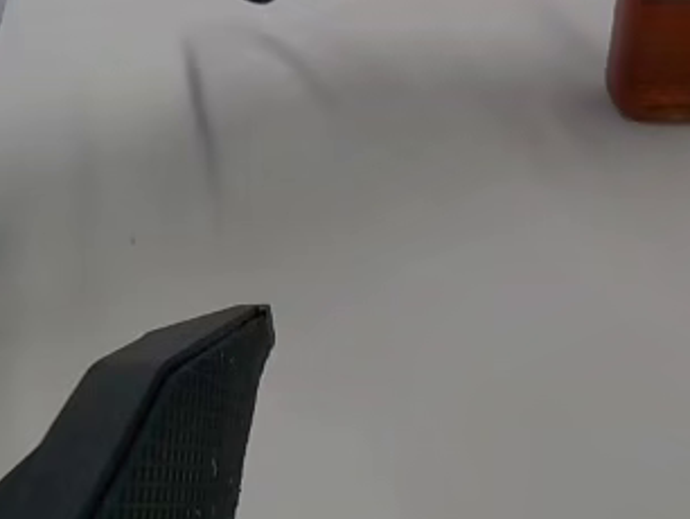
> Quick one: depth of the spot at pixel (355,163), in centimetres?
About 36.3 cm.
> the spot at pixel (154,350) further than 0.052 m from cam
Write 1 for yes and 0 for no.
1
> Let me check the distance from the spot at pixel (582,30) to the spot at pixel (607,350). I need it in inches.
About 9.2 in.
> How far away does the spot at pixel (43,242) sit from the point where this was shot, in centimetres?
About 33.3 cm.
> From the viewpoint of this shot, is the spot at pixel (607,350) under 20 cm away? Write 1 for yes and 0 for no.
0
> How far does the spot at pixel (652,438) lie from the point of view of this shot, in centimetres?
About 24.9 cm.
